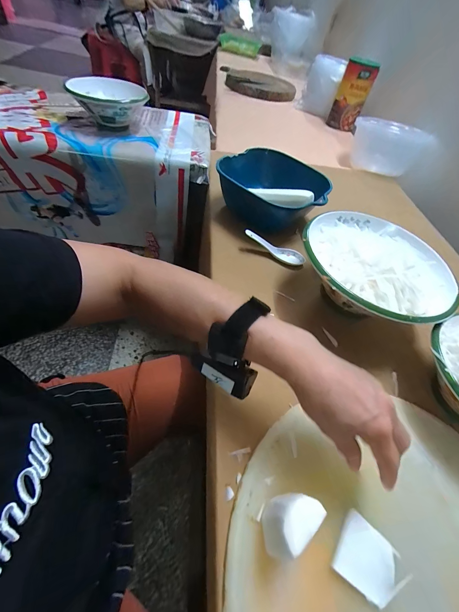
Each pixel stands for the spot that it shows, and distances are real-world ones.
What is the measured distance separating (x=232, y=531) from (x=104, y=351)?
0.975m

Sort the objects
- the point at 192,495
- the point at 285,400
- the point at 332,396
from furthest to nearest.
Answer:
the point at 192,495, the point at 285,400, the point at 332,396

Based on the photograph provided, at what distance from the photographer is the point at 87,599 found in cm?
31.1

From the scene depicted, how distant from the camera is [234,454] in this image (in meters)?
0.289

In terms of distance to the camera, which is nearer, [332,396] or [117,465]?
[332,396]

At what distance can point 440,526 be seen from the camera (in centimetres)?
27.3

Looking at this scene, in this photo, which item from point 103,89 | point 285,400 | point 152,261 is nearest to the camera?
point 152,261

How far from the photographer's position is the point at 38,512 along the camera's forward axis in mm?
329

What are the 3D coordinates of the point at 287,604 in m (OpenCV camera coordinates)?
(0.050, 0.254, 0.223)

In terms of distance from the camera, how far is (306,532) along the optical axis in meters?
0.209

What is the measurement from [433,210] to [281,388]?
81.2cm

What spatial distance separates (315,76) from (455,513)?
56.04 inches

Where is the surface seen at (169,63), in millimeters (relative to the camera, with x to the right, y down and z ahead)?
(-423, -1722, 1854)

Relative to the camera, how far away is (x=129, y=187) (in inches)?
25.79

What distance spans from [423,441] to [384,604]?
0.169m

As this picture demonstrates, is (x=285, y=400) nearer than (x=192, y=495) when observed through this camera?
Yes

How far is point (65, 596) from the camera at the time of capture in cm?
30.4

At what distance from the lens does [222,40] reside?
158.3 centimetres

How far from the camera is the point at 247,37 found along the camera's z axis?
1.575 m

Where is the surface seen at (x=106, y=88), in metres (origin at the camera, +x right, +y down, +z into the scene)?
(-0.328, -0.577, 0.695)

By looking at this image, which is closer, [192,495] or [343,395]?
[343,395]

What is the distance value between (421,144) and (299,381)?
911 mm

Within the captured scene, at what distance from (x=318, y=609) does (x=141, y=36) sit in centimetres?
265.8
